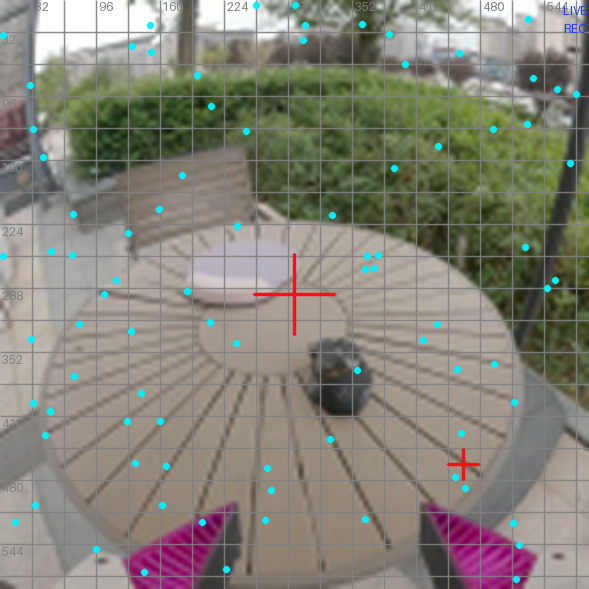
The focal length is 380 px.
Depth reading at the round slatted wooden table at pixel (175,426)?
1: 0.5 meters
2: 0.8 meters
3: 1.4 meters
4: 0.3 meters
1

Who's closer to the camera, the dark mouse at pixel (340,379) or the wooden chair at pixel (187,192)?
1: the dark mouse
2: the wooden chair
1

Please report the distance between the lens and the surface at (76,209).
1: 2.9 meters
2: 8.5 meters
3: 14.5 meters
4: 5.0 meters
1

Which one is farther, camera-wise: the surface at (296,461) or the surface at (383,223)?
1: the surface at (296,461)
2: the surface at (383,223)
2

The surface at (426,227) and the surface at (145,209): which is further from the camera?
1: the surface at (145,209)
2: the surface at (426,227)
2

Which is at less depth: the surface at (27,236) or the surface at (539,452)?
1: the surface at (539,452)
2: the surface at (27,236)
1

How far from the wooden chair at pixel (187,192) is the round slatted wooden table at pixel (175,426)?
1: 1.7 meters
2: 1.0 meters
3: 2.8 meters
2

